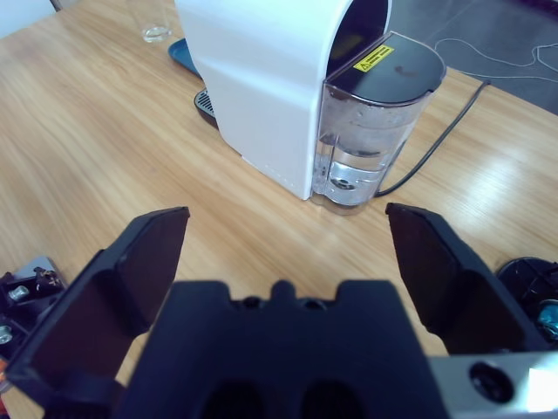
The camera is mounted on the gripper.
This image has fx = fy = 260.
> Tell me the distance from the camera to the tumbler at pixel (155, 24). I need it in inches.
21.6in
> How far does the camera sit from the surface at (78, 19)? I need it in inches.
25.0in
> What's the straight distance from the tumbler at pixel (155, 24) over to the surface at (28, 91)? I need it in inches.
11.3in
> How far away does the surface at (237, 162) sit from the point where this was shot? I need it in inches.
15.1in
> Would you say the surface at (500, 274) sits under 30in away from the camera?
Yep
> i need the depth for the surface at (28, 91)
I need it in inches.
19.2in
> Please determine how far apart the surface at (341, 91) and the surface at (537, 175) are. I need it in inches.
14.1in
